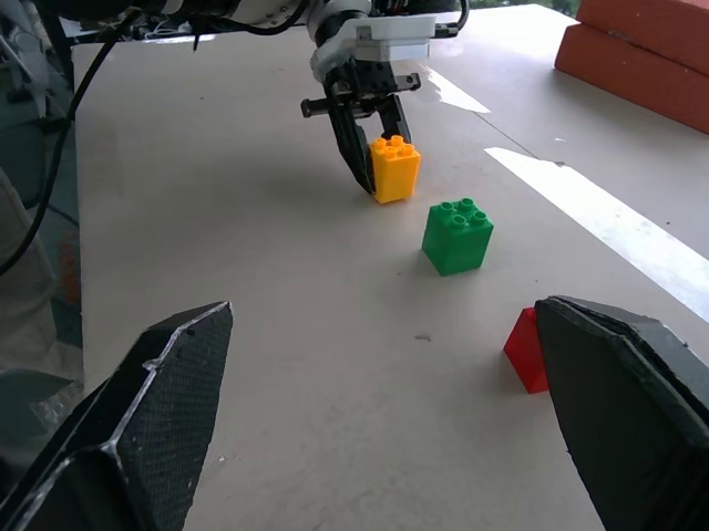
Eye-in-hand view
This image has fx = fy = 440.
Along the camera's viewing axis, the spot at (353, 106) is 33.4 centimeters out.
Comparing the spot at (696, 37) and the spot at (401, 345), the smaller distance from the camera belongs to the spot at (401, 345).
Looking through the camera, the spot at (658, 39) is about 44.9 centimeters away.
